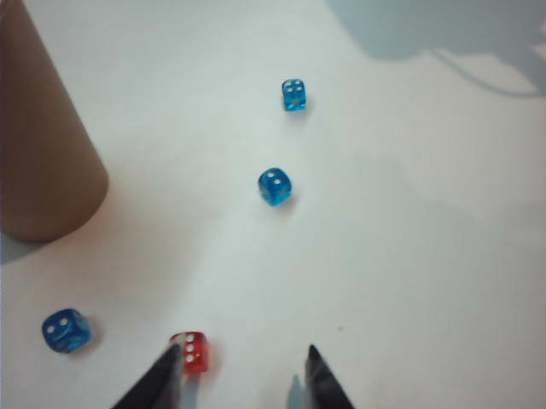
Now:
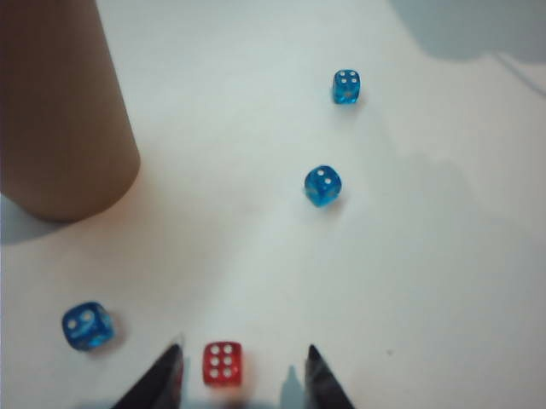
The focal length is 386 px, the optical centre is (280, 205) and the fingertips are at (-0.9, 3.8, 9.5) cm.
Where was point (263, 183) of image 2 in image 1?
[221, 189]
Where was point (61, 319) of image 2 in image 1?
[41, 325]
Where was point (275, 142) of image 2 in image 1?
[231, 150]
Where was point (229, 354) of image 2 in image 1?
[191, 342]
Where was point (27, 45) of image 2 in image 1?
out of view
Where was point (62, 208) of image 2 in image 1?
[39, 228]
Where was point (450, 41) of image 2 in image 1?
[390, 42]
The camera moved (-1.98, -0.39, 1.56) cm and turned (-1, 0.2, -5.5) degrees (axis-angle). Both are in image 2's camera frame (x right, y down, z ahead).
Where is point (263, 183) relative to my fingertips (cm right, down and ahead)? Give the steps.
Same point in image 1: (221, 189)
Lens distortion: small
With the camera's turn undone = (221, 189) rotated by (1, -0.2, 5.5) degrees = (222, 177)
Shift in x = 222 - 263 = -41 px
Pixels from centre = 222 - 280 = -58 px
Depth = (focal length * move right - pixels from centre * move ahead) / shift = (386 * (-1.98) - (-58) * 1.56) / (-41) = (-764.28 - (-90.48)) / (-41) = -673.8 / (-41) = 16.4 cm
Right of the camera = (x - centre x) * depth / focal length = (263 - 280) * 16.4 / 386 = -0.7 cm
Down from the camera = (y - centre y) * depth / focal length = (183 - 205) * 16.4 / 386 = -0.9 cm
From the fingertips = (right, down, depth) - fingertips = (-0.7, -0.9, 16.4) - (-0.9, 3.8, 9.5) = (0.2, -4.7, 6.9) cm
Would the fingertips close on that exact spot? no
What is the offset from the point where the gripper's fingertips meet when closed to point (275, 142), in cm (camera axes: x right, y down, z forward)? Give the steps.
Same point in image 1: (231, 150)
Lens distortion: small
With the camera's turn undone = (231, 150) rotated by (1, -0.2, 5.5) degrees = (235, 139)
Shift in x = 235 - 275 = -40 px
Pixels from centre = 235 - 280 = -45 px
Depth = (focal length * move right - pixels from centre * move ahead) / shift = (386 * (-1.98) - (-45) * 1.56) / (-40) = (-764.28 - (-70.2)) / (-40) = -694.08 / (-40) = 17.4 cm
Right of the camera = (x - centre x) * depth / focal length = (275 - 280) * 17.4 / 386 = -0.2 cm
Down from the camera = (y - centre y) * depth / focal length = (142 - 205) * 17.4 / 386 = -2.8 cm
From the fingertips = (right, down, depth) - fingertips = (-0.2, -2.8, 17.4) - (-0.9, 3.8, 9.5) = (0.7, -6.6, 7.9) cm
Would the fingertips close on that exact spot? no
